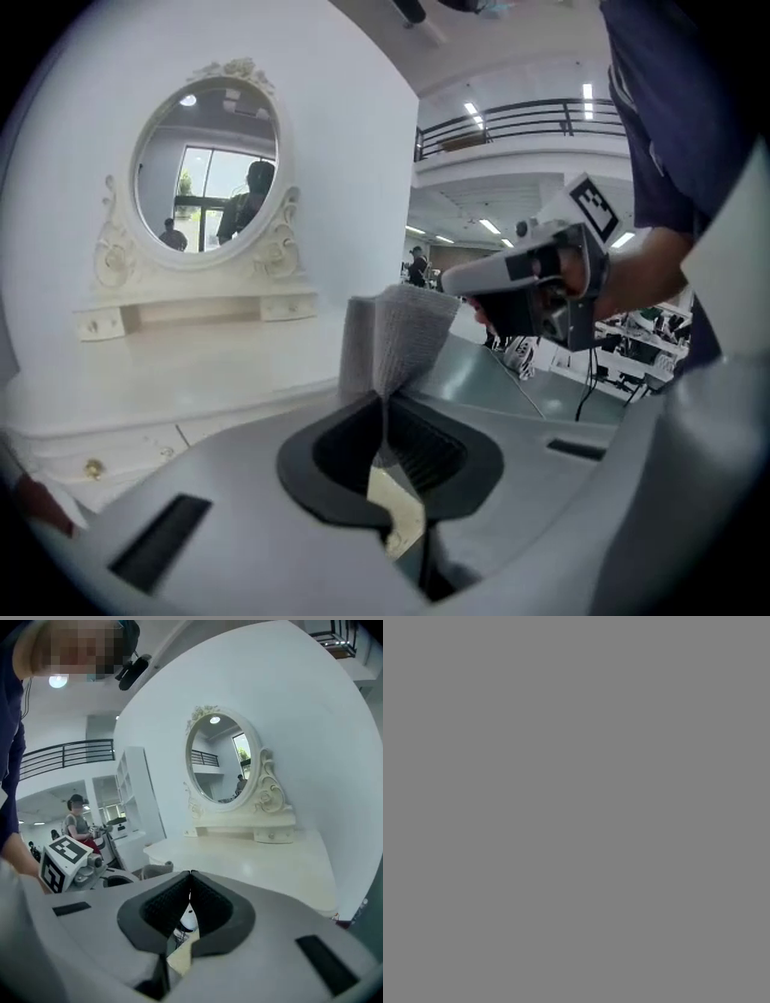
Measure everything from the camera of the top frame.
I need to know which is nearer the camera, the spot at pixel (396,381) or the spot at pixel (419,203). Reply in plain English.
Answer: The spot at pixel (396,381), I think.
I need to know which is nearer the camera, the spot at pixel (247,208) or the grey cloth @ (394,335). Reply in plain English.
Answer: The grey cloth @ (394,335), I think.
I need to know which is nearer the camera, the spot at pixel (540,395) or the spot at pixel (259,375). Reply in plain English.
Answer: The spot at pixel (259,375), I think.
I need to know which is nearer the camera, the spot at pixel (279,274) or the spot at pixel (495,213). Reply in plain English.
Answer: The spot at pixel (279,274), I think.
